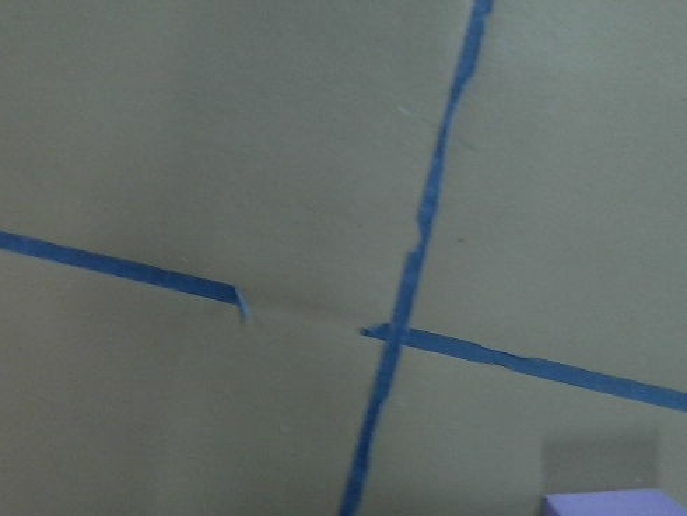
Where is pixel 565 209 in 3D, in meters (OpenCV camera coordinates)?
(0.118, -0.026, 0.345)

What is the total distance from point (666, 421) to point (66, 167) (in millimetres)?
352

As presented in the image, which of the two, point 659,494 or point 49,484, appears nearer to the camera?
point 659,494

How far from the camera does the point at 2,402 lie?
0.355 m

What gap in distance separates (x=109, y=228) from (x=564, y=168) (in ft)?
0.811

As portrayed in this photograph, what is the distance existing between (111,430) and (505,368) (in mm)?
217

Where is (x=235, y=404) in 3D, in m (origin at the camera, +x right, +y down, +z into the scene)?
(-0.059, 0.080, 0.351)

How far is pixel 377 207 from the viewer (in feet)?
1.144

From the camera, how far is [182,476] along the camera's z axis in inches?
13.83

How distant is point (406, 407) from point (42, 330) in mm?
203

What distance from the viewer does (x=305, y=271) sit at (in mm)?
350

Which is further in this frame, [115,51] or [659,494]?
[115,51]

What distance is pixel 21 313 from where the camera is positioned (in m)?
0.355

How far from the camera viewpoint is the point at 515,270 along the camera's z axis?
0.345m

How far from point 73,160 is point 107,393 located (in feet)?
0.423

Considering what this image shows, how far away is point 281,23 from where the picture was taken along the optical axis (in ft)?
1.154

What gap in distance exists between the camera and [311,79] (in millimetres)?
351

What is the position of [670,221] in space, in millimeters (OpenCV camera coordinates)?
(174, -19, 343)

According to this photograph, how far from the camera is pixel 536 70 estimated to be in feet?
1.136

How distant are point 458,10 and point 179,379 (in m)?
0.249
